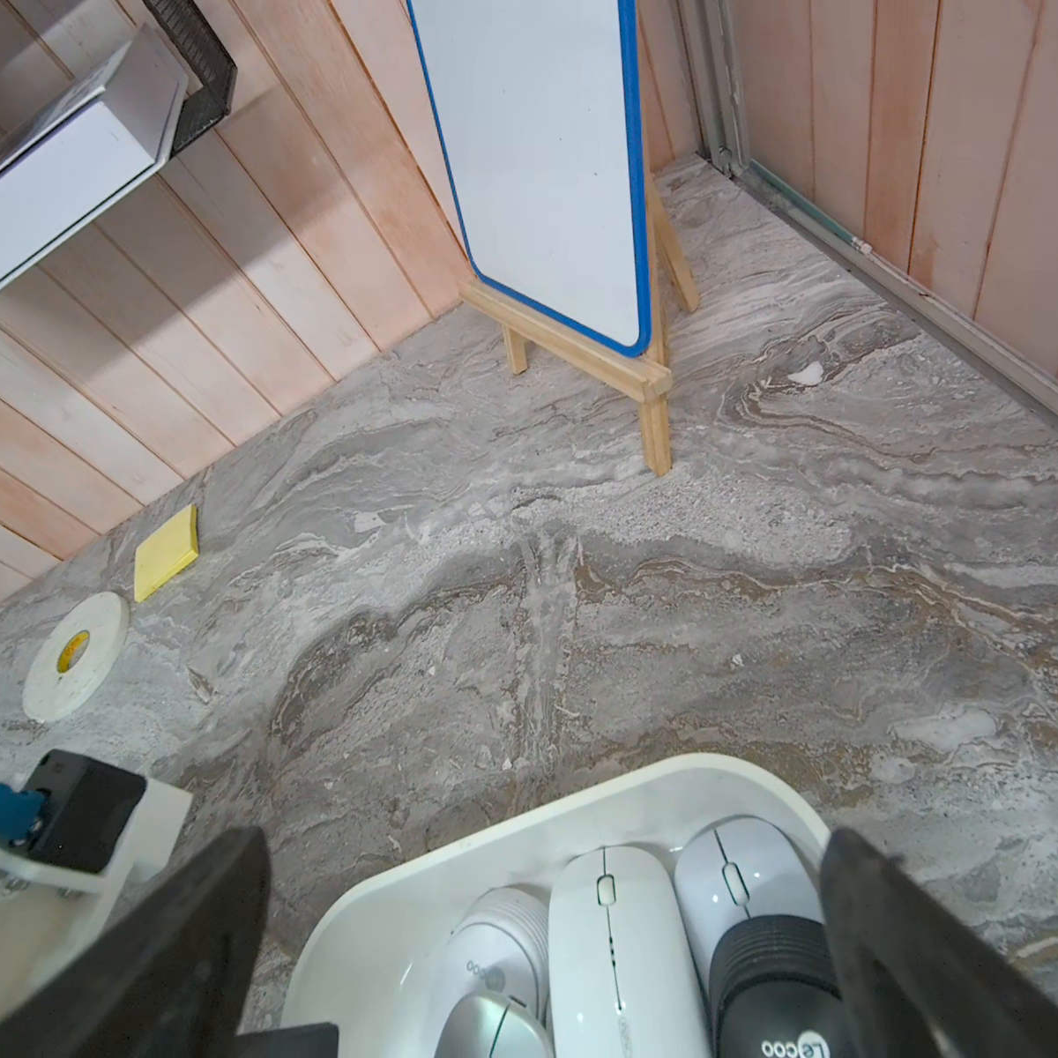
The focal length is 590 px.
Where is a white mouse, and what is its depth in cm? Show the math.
Location: (626, 989)
Edge pixels: (550, 957), (688, 950)
Size in pixels = √((688 − 550)² + (957 − 950)²) = 138 px
Real size ≈ 5.4 cm
Depth = focal length × real size / size in pixels = 590 × 5.4 / 138 = 23.1 cm
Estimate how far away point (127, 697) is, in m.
0.54
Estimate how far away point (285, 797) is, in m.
0.40
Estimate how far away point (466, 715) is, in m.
0.38
